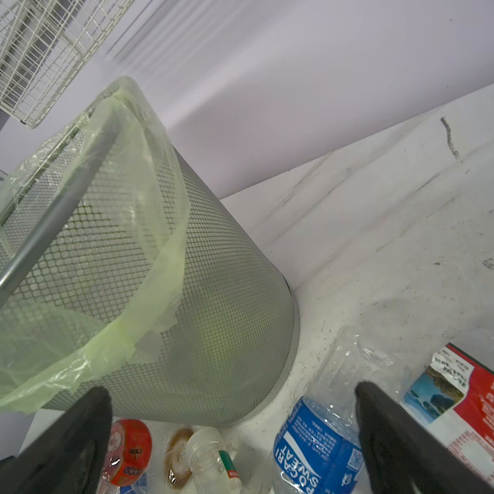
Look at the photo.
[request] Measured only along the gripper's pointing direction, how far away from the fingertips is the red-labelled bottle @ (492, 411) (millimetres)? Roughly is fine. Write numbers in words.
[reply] fifty millimetres
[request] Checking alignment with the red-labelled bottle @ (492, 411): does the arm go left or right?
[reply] right
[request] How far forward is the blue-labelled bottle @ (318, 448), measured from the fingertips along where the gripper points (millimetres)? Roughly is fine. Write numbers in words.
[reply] sixty millimetres
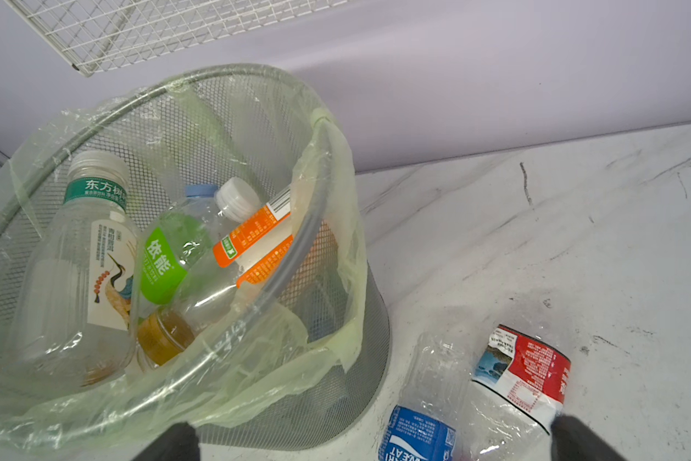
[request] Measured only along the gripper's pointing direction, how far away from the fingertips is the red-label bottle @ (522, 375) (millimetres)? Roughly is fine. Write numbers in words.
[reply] one hundred ninety-five millimetres
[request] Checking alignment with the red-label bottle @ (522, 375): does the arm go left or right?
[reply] right
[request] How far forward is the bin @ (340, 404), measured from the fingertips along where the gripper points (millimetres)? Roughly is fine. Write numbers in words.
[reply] one hundred seventy-three millimetres
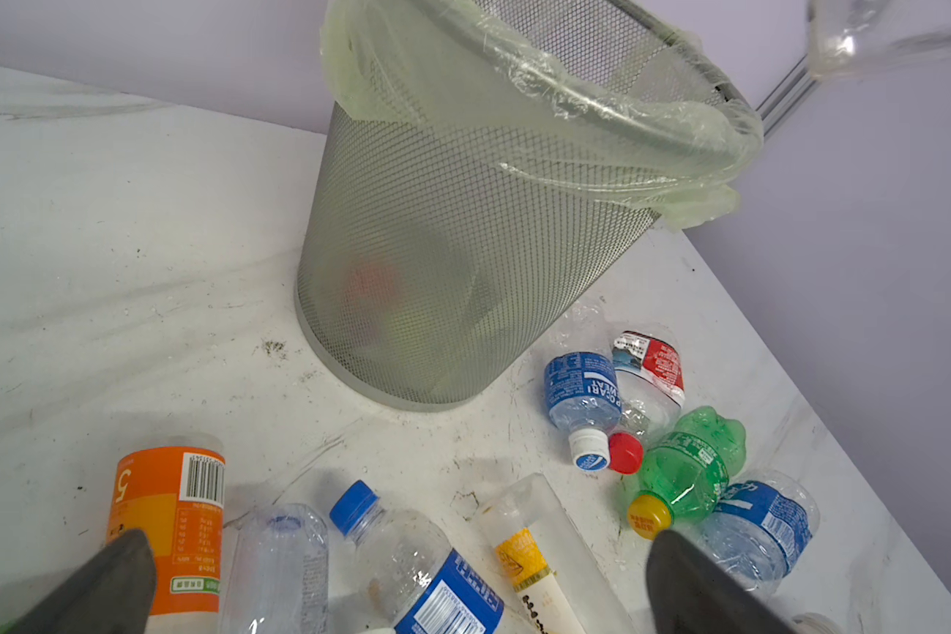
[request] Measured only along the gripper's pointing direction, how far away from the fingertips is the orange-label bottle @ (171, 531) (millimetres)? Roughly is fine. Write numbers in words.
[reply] one hundred eight millimetres
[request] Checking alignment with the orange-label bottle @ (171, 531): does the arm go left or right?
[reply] left
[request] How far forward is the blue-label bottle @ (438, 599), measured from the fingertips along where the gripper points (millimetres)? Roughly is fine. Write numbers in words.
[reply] one hundred twelve millimetres
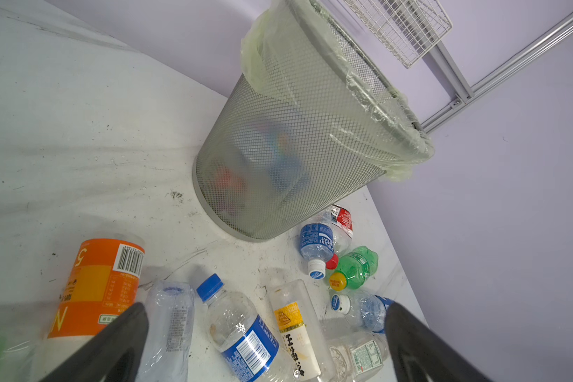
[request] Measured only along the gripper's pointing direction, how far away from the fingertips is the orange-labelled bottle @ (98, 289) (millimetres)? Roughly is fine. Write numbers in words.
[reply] eighty-three millimetres
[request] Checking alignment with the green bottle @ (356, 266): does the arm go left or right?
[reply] right
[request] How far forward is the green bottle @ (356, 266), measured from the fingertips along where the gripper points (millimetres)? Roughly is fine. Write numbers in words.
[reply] two hundred ninety millimetres
